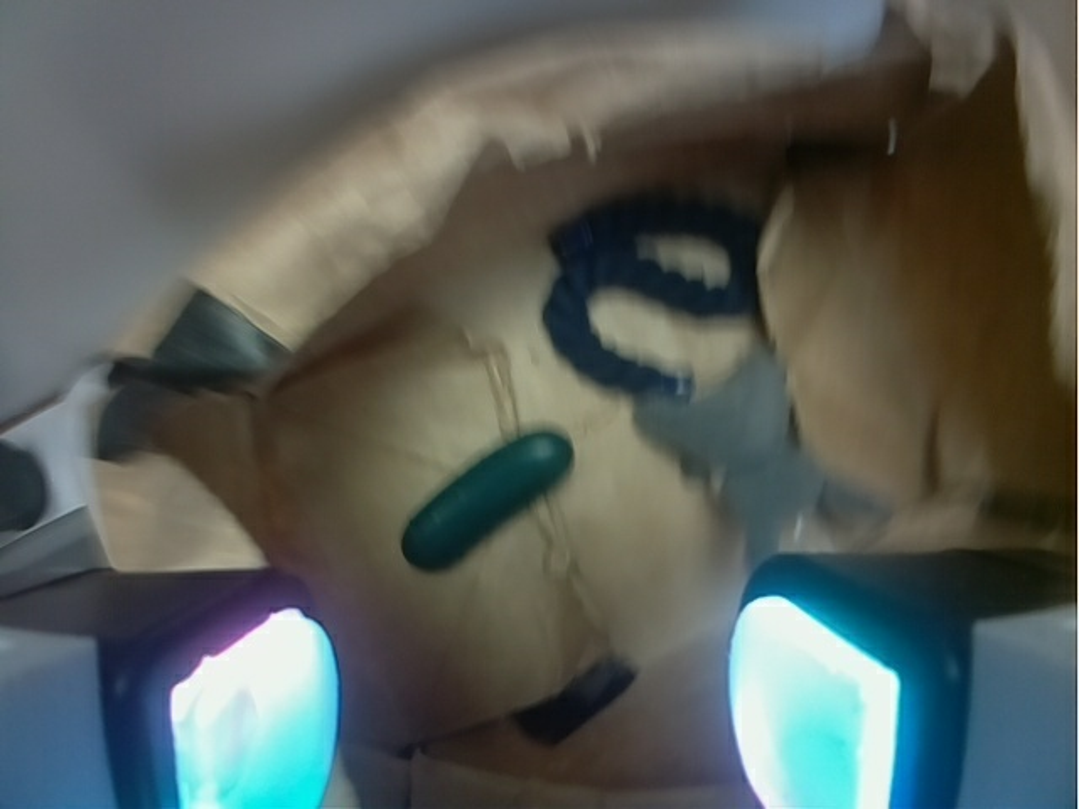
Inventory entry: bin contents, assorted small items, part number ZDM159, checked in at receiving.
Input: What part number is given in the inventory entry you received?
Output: The part number in the entry is ZDM159.
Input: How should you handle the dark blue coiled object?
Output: Grip one of its loops firmly and lift slowly so it doesn't snag on the other items.
Input: How long is the plastic pickle located at (486,498) physically? No need to be exact.
Output: approximately 7 cm
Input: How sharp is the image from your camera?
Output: Blurry, with visible motion blur
Input: Find the true width of the plastic pickle located at (486,498). No need to be exact.
Output: approximately 2 cm
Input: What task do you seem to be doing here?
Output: I seem to be reaching into a paper bag to pick up an item.
